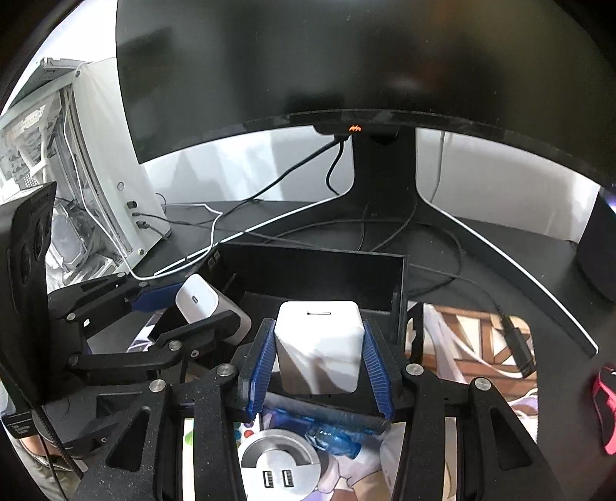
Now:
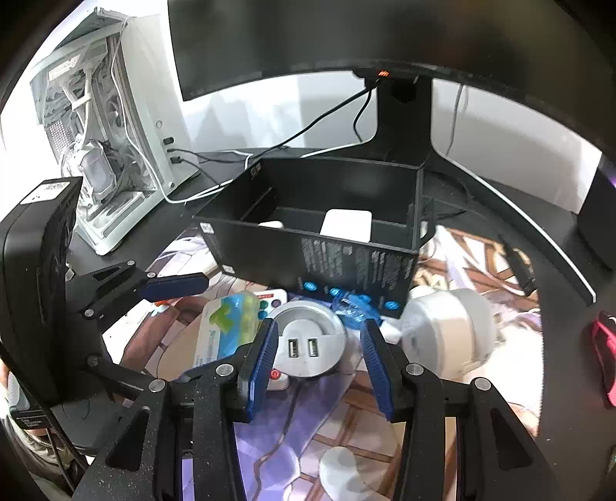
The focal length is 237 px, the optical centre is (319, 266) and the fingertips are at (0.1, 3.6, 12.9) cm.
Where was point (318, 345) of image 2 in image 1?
[292, 476]
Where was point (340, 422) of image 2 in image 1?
out of view
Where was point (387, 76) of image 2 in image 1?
[359, 131]
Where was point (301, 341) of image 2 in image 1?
[275, 473]
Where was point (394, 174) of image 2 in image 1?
[376, 262]
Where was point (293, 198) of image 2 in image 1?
[262, 285]
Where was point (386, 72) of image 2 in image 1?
[358, 127]
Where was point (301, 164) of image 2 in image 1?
[266, 252]
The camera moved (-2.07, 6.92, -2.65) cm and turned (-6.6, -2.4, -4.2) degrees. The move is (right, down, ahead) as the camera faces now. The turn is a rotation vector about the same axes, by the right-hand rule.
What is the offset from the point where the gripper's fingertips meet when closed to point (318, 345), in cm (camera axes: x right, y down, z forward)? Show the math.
Match in image 1: (292, 476)
Lens distortion: too large to triangulate
Depth ~ 14.9 cm
Right of the camera = (x - centre x) * depth / focal length = (318 - 319) * 14.9 / 237 = -0.1 cm
Down from the camera = (y - centre y) * depth / focal length = (345 - 266) * 14.9 / 237 = 5.0 cm
Offset = (right, down, depth) - fingertips = (-0.1, 5.0, 14.9) - (0.1, 3.6, 12.9) = (-0.2, 1.4, 2.0) cm
Would the fingertips close on that exact spot? no
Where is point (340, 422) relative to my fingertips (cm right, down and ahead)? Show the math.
Match in image 1: out of view, so can't triangulate
Depth ~ 13.0 cm
Right of the camera ~ 1.4 cm
Down from the camera ~ 10.2 cm
Offset = (right, down, depth) - fingertips = (1.4, 10.2, 13.0) - (0.1, 3.6, 12.9) = (1.3, 6.6, 0.1) cm
Would the fingertips close on that exact spot? no
